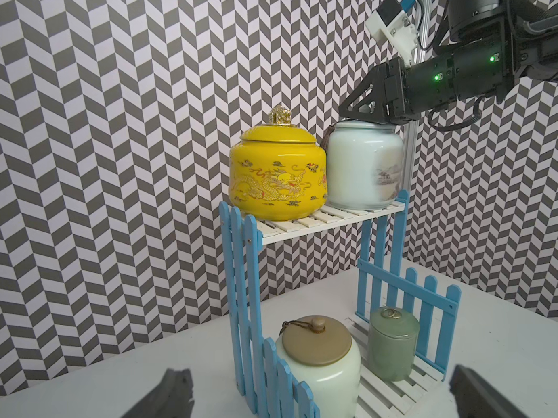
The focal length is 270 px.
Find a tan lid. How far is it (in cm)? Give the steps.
Pixel: (315, 338)
Edges: (282, 340), (351, 340)
Size in pixels = 351 - 282 = 69 px
Actual size ≈ 9.7 cm
Distance = focal length * actual size / size in pixels = 270 * 9.7 / 69 = 38.0 cm
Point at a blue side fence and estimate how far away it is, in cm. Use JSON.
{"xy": [272, 391], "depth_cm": 33.2}
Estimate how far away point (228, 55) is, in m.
0.53
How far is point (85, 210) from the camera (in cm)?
45.9
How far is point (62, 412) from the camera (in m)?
0.41
